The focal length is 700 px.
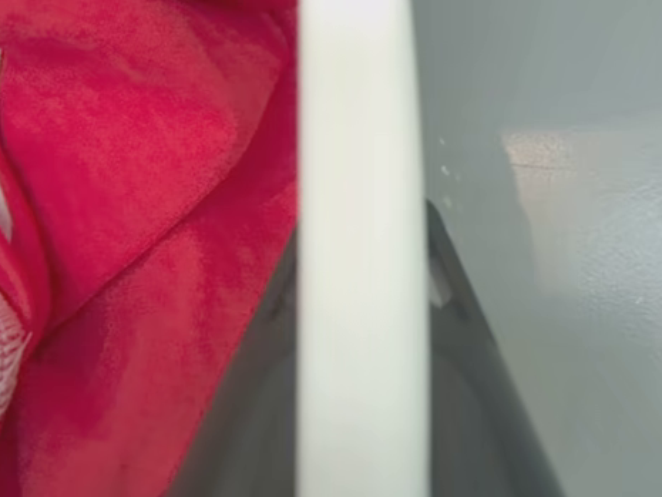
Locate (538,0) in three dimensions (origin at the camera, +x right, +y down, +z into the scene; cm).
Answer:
(6.2, -7.4, 20.2)

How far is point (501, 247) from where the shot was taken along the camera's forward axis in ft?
0.68

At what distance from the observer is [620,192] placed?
0.20m

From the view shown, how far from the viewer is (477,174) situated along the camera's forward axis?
0.21 metres

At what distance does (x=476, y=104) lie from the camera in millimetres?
207

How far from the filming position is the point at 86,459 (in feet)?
0.54

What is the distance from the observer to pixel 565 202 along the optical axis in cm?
20.1

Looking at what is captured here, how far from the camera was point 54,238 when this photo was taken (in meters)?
0.18

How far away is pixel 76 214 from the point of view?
17.6 centimetres

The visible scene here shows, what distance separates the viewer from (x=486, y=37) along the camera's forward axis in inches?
8.14
